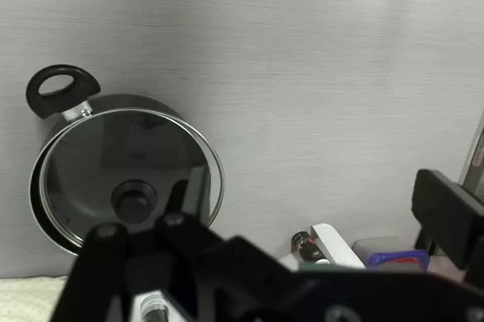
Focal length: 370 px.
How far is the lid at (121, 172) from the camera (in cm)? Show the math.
Physical size ≈ 22.6 cm
Opposite edges: (40, 186), (206, 159)
Apparent size = √((206 - 40)² + (186 - 159)²) = 168 px
Distance from the camera = focal length × physical size / apparent size = 370 × 22.6 / 168 = 49.8 cm
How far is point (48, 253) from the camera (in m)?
0.648
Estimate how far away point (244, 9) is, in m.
0.571
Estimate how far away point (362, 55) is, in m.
0.664
